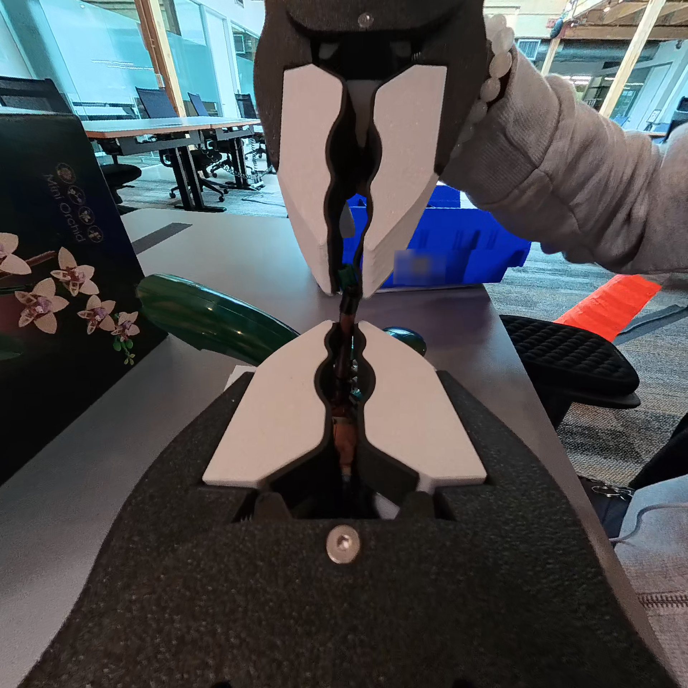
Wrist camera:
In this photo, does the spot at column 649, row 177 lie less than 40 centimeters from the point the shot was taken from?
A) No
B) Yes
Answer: B
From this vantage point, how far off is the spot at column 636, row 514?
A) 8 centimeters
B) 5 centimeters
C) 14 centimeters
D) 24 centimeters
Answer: D
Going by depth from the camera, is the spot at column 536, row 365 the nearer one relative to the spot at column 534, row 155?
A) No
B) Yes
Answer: A
